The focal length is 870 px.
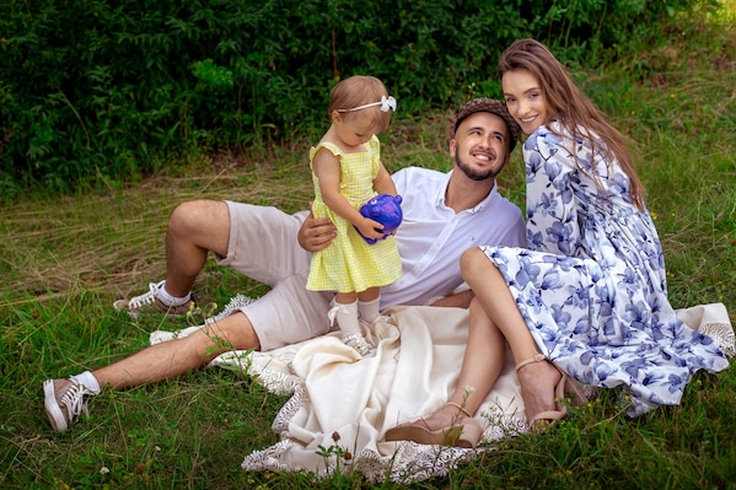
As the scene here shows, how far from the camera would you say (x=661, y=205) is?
480 cm

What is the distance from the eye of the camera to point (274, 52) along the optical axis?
5.79 m

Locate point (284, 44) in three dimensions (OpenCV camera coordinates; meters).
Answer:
(-0.57, -1.36, 5.92)

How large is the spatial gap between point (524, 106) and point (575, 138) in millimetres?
251

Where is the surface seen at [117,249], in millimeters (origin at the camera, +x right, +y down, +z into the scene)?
(-1437, 28, 4971)

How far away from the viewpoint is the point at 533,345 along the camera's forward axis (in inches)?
124

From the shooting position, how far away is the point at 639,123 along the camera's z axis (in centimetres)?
573

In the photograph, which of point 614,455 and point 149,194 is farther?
point 149,194

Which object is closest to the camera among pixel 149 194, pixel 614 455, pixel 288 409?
pixel 614 455

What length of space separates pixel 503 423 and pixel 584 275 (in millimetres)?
644

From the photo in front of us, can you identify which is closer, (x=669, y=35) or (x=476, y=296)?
(x=476, y=296)

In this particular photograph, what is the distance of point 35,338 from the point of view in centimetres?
393

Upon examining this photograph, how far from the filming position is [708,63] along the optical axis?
638cm

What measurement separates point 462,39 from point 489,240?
8.44 ft

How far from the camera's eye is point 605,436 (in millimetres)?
2855

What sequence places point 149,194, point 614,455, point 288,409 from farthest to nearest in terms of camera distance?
point 149,194 > point 288,409 > point 614,455

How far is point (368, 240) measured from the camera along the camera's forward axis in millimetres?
3545

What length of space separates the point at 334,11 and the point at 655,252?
122 inches

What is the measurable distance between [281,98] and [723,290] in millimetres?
3184

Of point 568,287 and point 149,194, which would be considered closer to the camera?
point 568,287

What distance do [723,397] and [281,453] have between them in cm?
154

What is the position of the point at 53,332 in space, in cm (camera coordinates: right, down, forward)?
(-143, 40, 395)

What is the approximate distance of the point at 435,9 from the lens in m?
5.92
